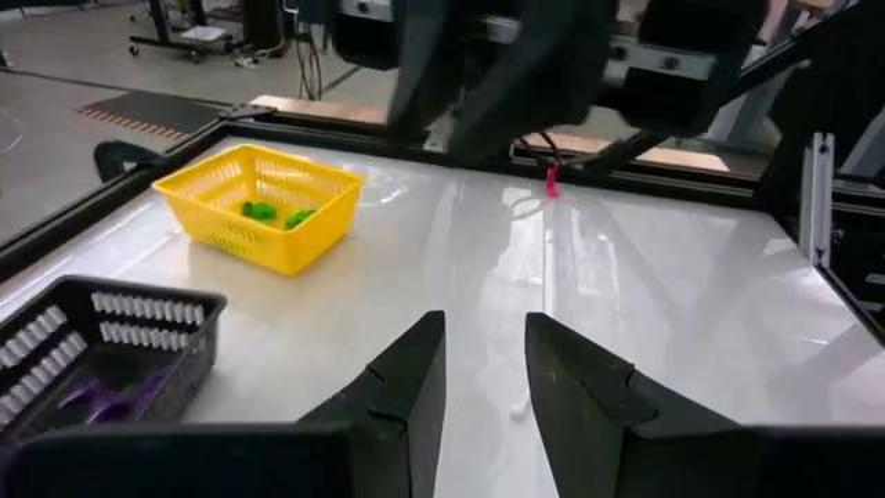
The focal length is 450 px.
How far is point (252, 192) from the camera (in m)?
0.472
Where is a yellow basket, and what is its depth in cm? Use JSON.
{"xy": [253, 173], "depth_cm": 46.9}
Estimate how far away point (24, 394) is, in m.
0.259
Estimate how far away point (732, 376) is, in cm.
33.5
